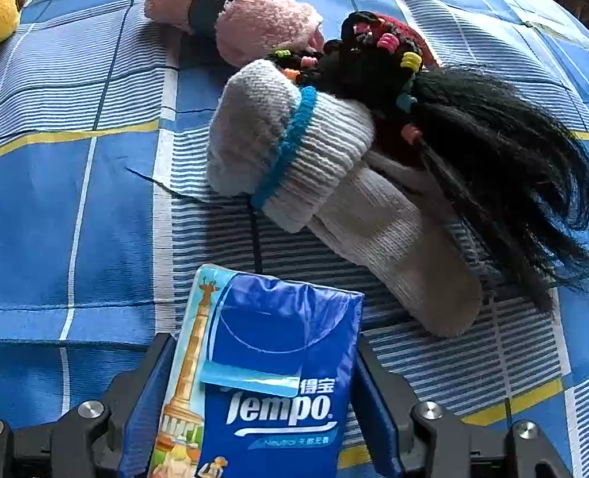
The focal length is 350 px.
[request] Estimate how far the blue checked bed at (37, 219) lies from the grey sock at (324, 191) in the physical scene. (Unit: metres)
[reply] 0.128 metres
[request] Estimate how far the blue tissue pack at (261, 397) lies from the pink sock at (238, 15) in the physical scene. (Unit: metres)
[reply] 0.176 metres
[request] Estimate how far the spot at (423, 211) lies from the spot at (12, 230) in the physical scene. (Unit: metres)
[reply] 0.178 metres
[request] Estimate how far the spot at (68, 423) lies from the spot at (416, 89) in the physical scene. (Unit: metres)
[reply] 0.152 metres
